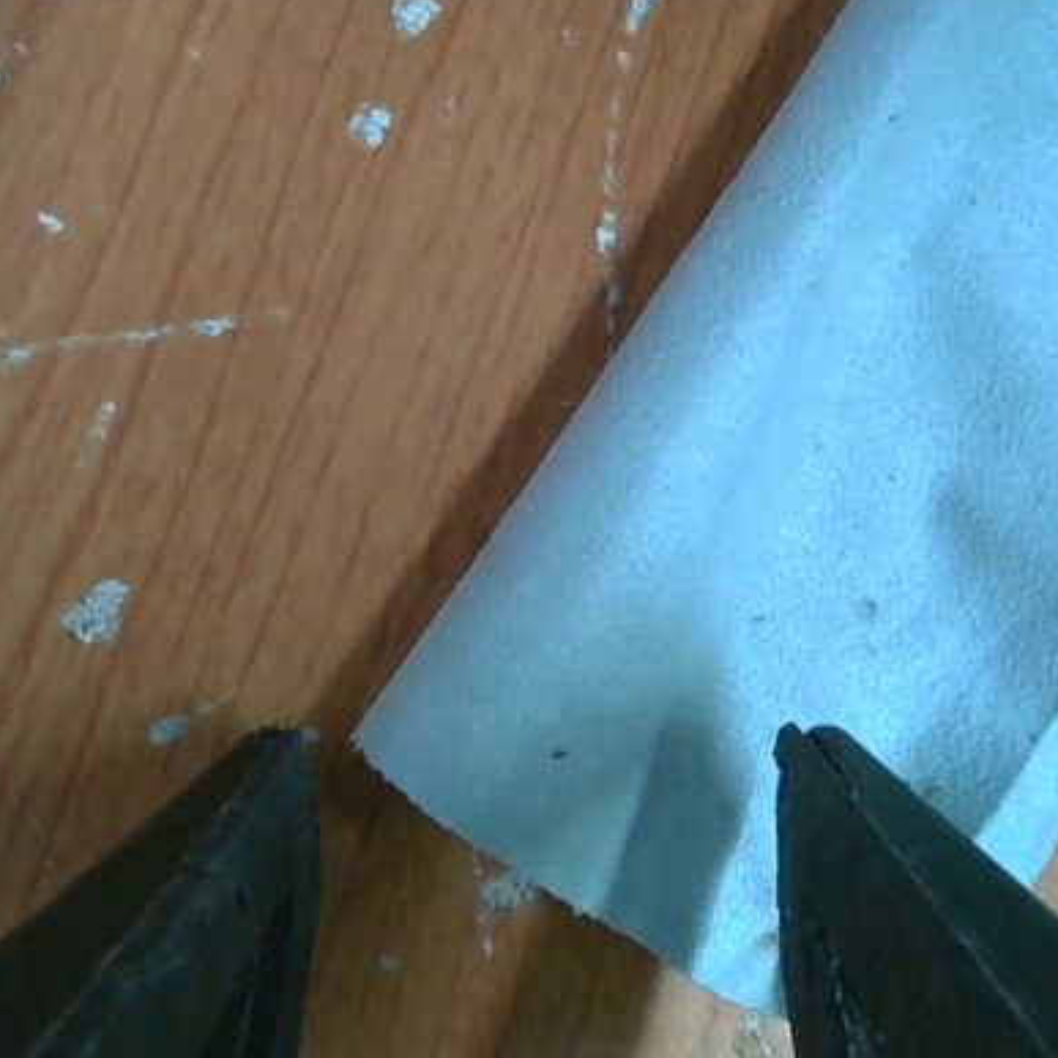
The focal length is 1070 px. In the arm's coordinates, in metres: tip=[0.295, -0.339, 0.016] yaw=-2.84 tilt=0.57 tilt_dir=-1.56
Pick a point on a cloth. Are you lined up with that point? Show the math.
Cloth: at (900, 471)
Spot straight below the gripper: (544, 796)
Error right in the picture ≈ 0.037 m
Error up in the picture ≈ 0.029 m
Picture right, in the arm's axes = (cos(yaw), sin(yaw)) = (cos(-2.84), sin(-2.84)) = (-0.955, -0.297)
Picture up, in the arm's axes = (-sin(yaw), cos(yaw)) = (0.297, -0.955)
Move = error right × picture right + error up × picture up = 0.037 × (-0.955, -0.297) + 0.029 × (0.297, -0.955) = (-0.027, -0.039) m
Goal = tip + move = (0.295, -0.339) + (-0.027, -0.039) = (0.268, -0.378) m
Distance to move = √((-0.027)² + (-0.039)²) = 0.047 m
Lined up (within 0.02 m)? 0.047 ≥ 0.02, so no
